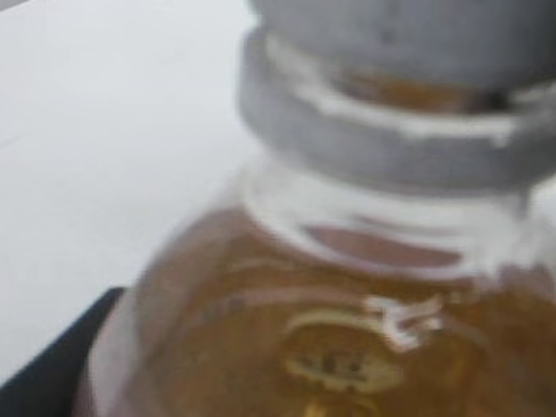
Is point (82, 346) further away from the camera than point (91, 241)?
No

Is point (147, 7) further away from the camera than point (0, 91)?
Yes

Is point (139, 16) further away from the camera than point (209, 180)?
Yes

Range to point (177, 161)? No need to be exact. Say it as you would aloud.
Four hundred twenty-three millimetres

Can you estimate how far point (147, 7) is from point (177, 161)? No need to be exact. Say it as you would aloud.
Two hundred fifty-one millimetres

